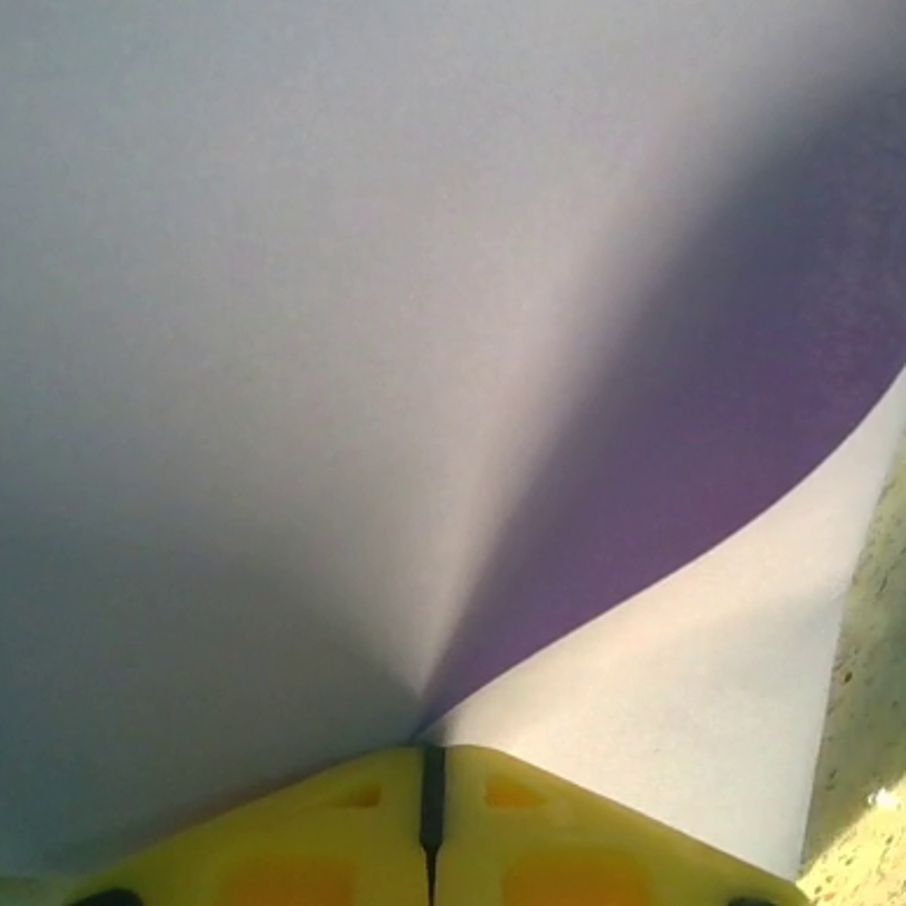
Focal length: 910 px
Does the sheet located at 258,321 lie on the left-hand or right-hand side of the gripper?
Left
